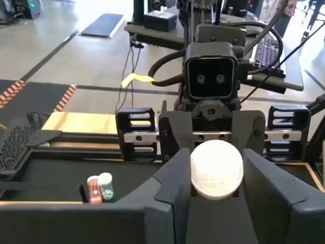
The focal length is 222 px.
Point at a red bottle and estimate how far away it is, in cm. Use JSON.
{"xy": [94, 191], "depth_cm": 45.4}
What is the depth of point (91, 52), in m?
2.916
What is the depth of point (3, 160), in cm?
48.3
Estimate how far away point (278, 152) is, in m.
0.221
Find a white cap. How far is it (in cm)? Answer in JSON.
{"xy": [215, 168], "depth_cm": 9.5}
